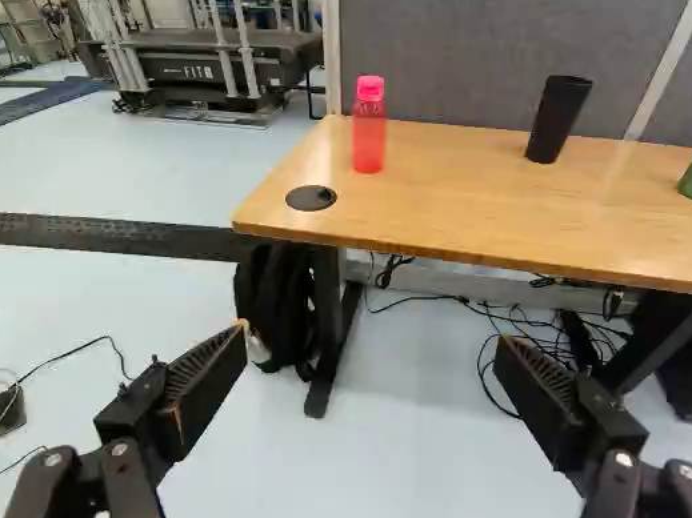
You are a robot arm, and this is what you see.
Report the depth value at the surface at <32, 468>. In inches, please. approx. 3.9in
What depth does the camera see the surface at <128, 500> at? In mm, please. approx. 90mm
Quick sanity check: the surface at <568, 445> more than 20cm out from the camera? no
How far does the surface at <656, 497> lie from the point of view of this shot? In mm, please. approx. 89mm
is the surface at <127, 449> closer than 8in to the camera yes
